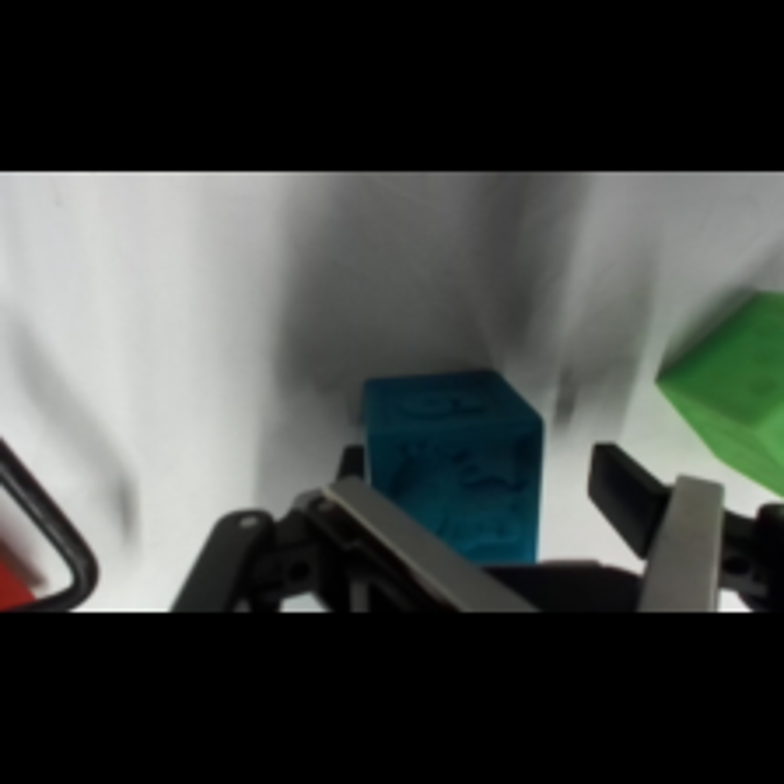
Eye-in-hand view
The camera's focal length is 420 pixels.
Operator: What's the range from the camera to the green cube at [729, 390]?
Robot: approximately 15.1 centimetres
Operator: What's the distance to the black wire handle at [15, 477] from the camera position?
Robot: approximately 13.5 centimetres
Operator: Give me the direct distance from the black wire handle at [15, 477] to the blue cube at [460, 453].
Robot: approximately 14.2 centimetres
